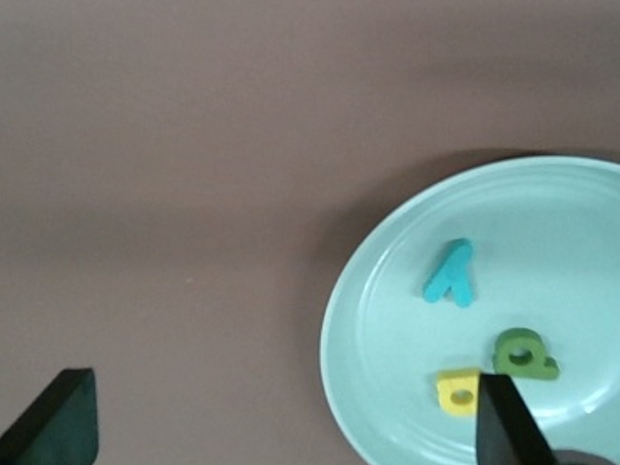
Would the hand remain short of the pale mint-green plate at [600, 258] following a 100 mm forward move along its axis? yes
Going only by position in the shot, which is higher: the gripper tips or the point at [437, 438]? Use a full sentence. The gripper tips are higher in the shot.
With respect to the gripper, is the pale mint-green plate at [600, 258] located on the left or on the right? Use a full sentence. Horizontally, the pale mint-green plate at [600, 258] is offset from the gripper to the right.
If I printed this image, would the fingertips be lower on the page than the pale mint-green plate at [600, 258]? Yes.
